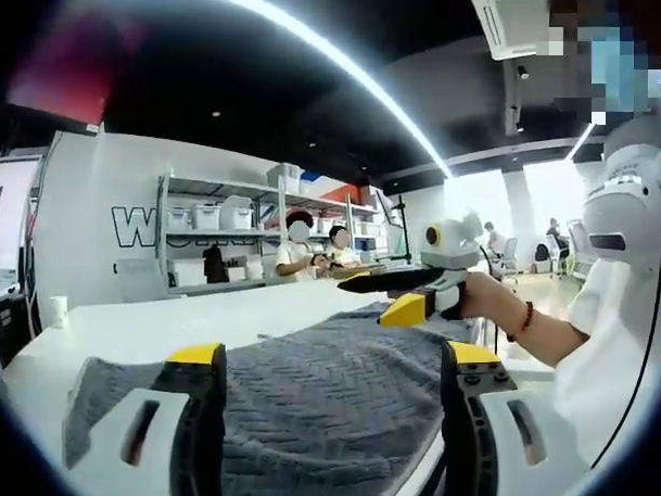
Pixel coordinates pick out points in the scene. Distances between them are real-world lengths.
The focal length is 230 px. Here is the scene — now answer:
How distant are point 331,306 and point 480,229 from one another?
52.5 centimetres

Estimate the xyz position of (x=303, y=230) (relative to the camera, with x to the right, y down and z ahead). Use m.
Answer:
(-0.230, -0.147, 1.931)

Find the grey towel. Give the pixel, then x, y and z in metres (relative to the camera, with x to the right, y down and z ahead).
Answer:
(317, 386), at (-0.015, 0.160, 0.229)

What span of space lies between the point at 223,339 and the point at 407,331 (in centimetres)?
36.3

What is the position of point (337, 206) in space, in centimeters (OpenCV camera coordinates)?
(11.0, -70.0, 385.6)

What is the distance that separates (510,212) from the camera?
437.1cm

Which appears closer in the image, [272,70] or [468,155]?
[272,70]

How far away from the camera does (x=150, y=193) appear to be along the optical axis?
6.740 ft

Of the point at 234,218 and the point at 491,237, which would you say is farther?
the point at 491,237

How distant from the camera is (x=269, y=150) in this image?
131.70 inches

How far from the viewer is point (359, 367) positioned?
10.62 inches

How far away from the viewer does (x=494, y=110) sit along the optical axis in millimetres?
2478

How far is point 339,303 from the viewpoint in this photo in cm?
72.9

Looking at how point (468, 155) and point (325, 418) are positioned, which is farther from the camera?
point (468, 155)

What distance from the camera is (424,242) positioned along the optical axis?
0.30 meters

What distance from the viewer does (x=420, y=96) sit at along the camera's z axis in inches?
96.16

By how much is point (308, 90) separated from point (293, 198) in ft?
4.87

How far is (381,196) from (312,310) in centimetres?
179.2
